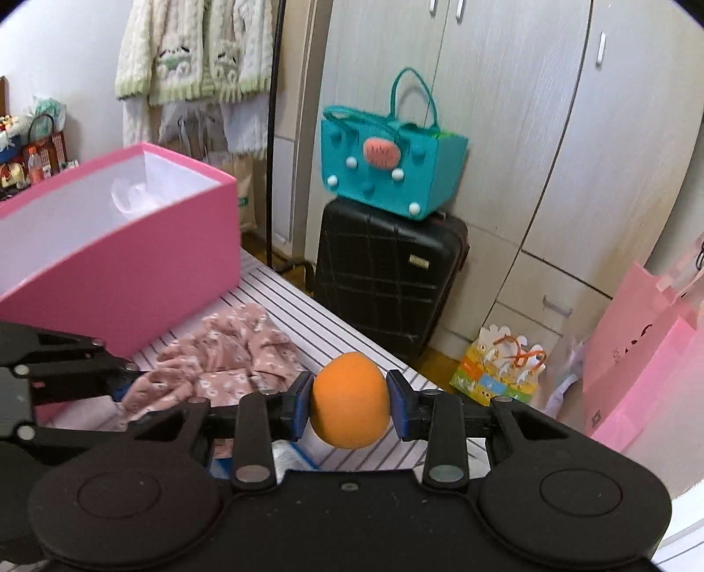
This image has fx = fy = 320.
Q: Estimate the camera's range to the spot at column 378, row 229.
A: 74.7 centimetres
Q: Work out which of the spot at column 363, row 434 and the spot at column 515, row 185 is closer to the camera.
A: The spot at column 363, row 434
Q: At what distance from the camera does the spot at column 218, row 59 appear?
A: 79.2 centimetres
